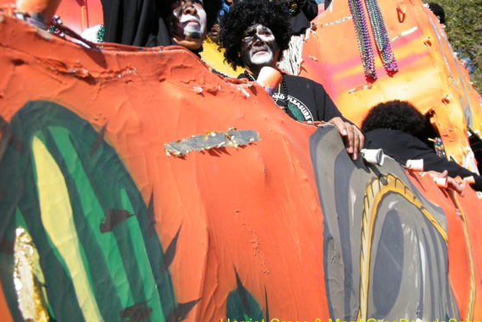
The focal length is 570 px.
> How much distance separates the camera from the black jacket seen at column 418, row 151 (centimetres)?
approximately 298.3 cm
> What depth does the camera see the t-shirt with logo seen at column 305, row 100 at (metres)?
approximately 2.588 m
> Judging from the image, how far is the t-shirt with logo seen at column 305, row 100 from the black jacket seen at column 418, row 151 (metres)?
approximately 0.793 m
